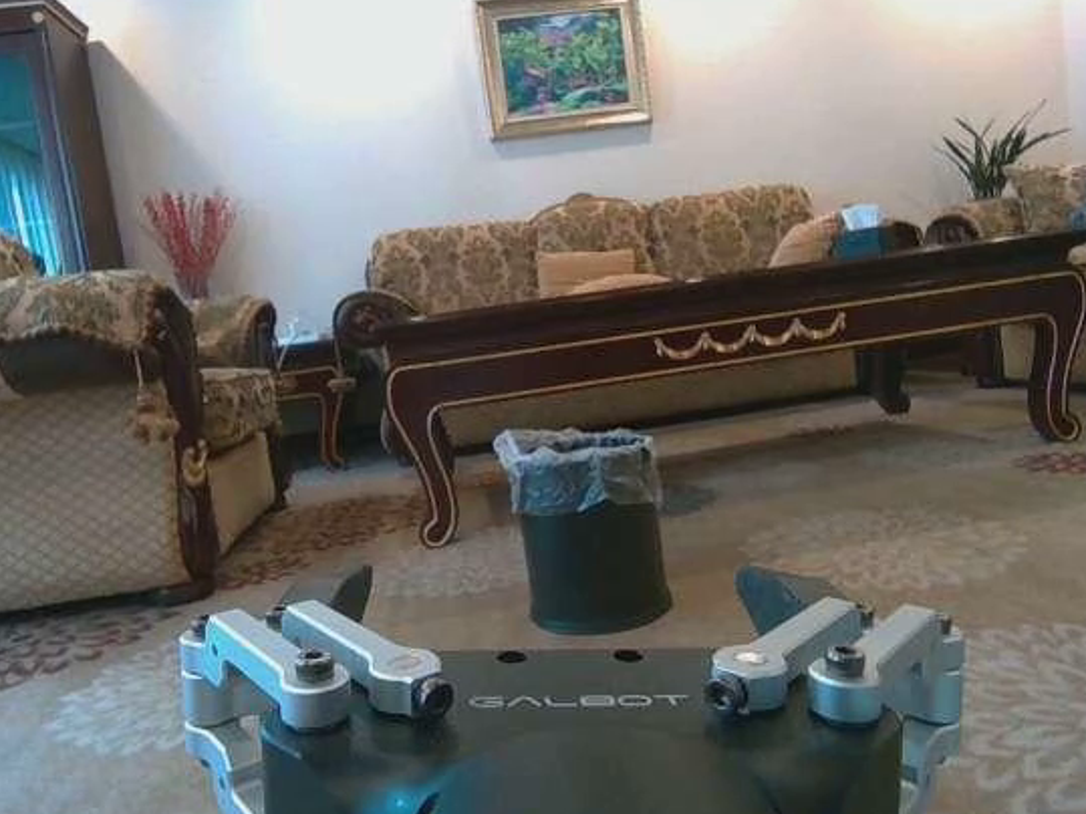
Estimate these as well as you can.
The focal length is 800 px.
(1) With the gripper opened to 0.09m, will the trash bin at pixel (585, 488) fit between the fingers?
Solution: Nope.
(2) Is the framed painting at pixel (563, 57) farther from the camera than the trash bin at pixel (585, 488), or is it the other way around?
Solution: The framed painting.
